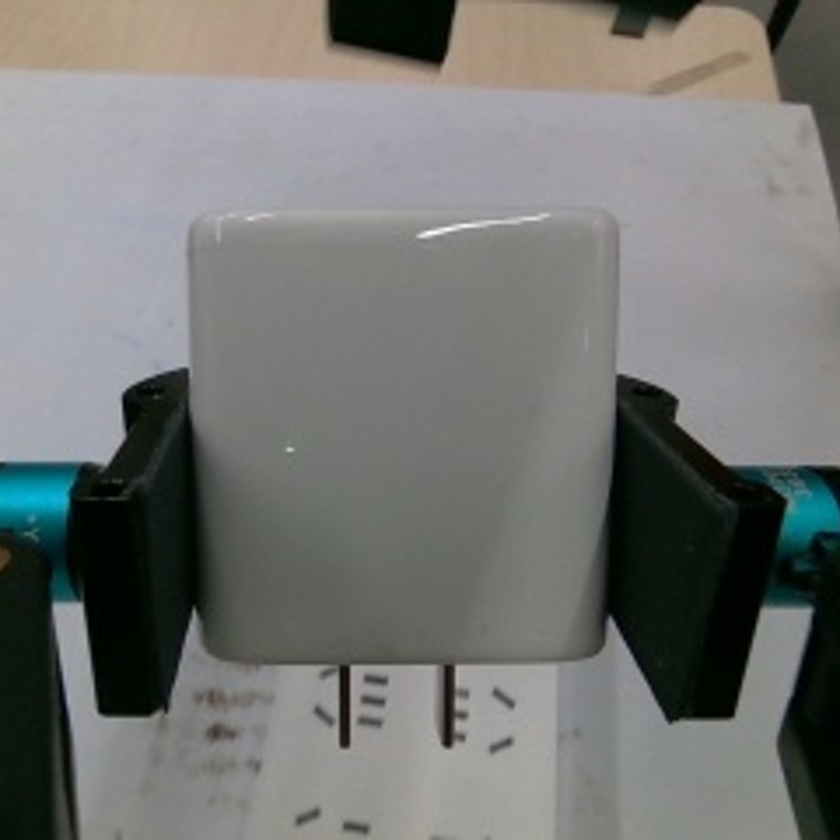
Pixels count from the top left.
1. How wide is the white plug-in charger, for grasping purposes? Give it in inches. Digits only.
1.9
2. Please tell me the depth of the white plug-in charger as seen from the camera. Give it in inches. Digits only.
3.4
